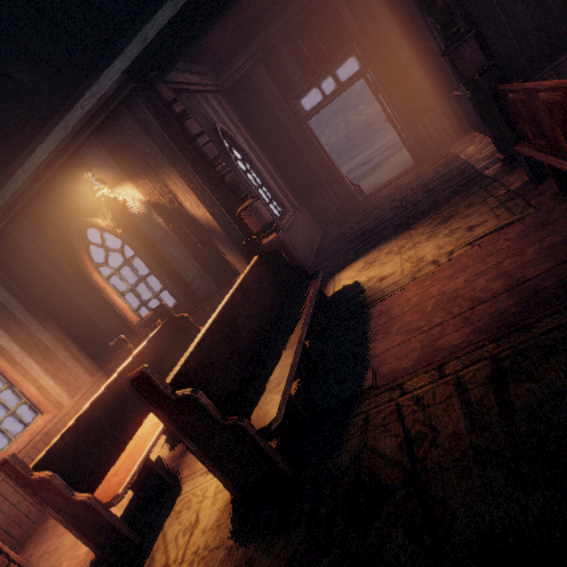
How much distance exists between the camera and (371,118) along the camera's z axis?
33804mm

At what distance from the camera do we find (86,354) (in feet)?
26.1

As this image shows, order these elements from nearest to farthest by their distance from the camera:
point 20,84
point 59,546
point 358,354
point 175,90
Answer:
1. point 358,354
2. point 59,546
3. point 20,84
4. point 175,90

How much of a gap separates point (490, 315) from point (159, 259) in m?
5.16

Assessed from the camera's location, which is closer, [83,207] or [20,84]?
[20,84]

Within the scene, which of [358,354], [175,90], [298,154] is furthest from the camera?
[298,154]

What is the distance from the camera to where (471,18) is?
5.09m

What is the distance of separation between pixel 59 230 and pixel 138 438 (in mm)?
4222

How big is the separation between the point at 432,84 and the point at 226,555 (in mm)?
9035

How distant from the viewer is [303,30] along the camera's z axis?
349 inches

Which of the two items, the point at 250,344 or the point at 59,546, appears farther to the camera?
the point at 59,546

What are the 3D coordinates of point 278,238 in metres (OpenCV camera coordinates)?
(-0.08, -0.65, 6.41)

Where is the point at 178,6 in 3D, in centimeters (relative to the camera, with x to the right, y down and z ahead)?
(-127, -334, 541)

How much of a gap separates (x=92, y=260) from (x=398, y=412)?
19.6ft

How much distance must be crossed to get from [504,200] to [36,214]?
6.80m

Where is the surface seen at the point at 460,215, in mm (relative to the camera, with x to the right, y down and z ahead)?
(2159, -808, 5256)

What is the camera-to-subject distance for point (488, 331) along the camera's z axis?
3.04 m

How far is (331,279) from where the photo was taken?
21.3ft

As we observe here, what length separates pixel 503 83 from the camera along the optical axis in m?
4.31

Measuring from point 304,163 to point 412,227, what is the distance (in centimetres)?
445

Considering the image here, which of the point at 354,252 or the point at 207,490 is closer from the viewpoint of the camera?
the point at 207,490

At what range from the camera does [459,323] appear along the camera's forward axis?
3.36 metres

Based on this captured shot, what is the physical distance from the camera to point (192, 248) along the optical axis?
264 inches
